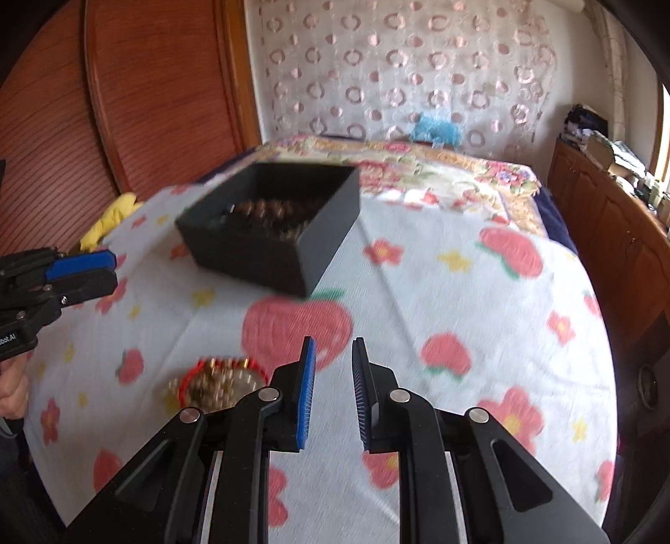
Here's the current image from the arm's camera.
Prompt: What depth would a depth sensor at the camera report for the surface at column 415, row 80?
Response: 1.369 meters

Prompt: Is the surface at column 380, row 221 less than 0.4 meters from the camera? (yes/no)
Response: yes

Prompt: between the surface at column 287, row 129 and the surface at column 470, row 298 which is further from camera
Response: the surface at column 287, row 129

Prompt: Distance, the surface at column 368, row 105 to the surface at column 134, row 189?
Response: 1.693 meters

Prompt: Tell me how far into the scene the surface at column 368, row 105 sits, measured from the camera.
Response: 1.624 meters

Prompt: i need the depth for the surface at column 532, row 417
Response: 0.111 meters

